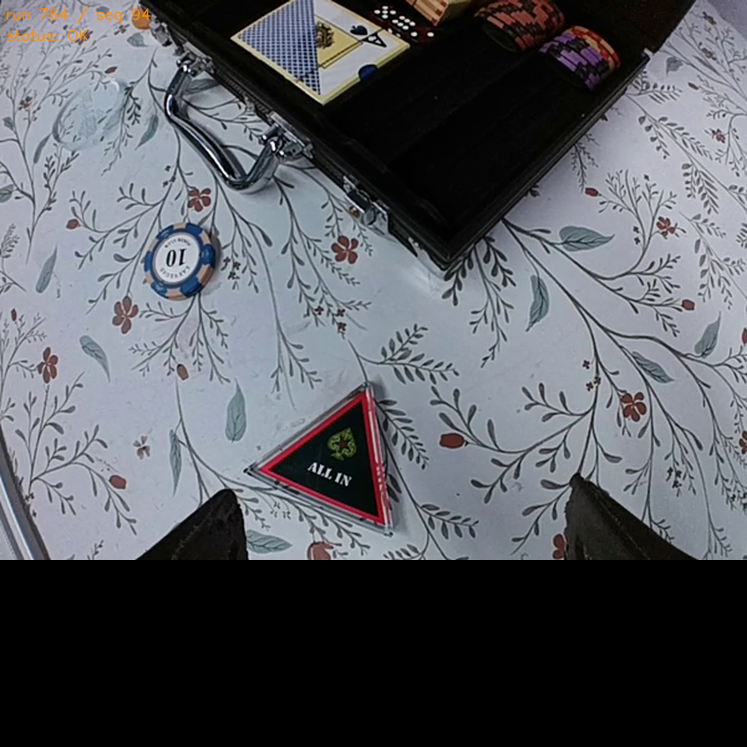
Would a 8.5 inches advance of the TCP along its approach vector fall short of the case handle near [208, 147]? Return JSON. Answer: {"estimate": false}
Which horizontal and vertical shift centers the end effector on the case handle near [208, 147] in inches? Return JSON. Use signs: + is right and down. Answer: {"right_in": -4.3, "down_in": -2.9}
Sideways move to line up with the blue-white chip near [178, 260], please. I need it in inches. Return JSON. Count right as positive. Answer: {"right_in": -4.4}
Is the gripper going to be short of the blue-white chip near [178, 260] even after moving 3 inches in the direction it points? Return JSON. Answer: {"estimate": true}
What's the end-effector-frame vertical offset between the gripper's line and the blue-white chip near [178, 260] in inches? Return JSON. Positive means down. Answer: {"down_in": -0.8}
